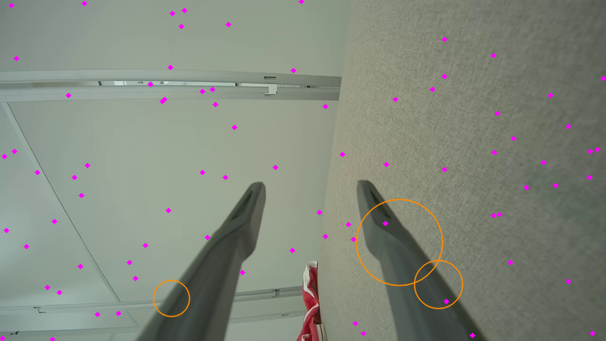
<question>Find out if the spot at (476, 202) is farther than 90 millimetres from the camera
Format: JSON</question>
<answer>{"value": true}</answer>
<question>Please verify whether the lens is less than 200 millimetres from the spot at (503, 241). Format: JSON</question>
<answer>{"value": true}</answer>
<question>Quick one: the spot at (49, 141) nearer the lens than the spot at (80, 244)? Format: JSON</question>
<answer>{"value": true}</answer>
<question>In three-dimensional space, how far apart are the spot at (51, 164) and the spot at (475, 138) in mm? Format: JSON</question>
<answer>{"value_mm": 1007}</answer>
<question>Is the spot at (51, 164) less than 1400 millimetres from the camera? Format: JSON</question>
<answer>{"value": true}</answer>
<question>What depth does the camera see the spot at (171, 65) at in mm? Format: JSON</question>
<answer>{"value_mm": 583}</answer>
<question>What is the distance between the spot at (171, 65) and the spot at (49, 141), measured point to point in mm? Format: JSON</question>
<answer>{"value_mm": 446}</answer>
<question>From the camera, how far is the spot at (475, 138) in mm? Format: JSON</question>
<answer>{"value_mm": 135}</answer>
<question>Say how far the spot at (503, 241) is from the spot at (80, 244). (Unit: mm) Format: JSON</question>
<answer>{"value_mm": 1073}</answer>
